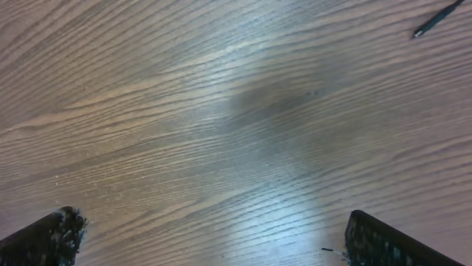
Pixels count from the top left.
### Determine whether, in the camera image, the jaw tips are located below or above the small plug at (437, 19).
below

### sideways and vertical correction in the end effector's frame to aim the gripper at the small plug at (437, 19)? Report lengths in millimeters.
right: 207 and up: 58

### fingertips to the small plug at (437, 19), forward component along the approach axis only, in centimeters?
20.0

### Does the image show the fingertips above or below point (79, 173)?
below

